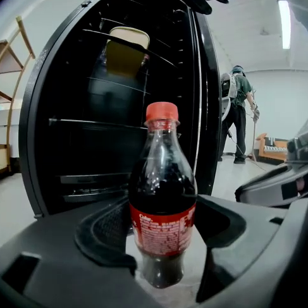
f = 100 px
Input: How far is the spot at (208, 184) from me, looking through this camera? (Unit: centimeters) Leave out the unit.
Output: 22.3
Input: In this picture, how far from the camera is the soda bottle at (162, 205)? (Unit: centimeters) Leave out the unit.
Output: 5.7
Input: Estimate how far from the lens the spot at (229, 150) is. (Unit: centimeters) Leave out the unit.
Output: 217.5
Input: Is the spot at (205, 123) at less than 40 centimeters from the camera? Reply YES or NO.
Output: YES.
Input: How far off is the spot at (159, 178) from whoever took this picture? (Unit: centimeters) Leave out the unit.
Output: 6.1
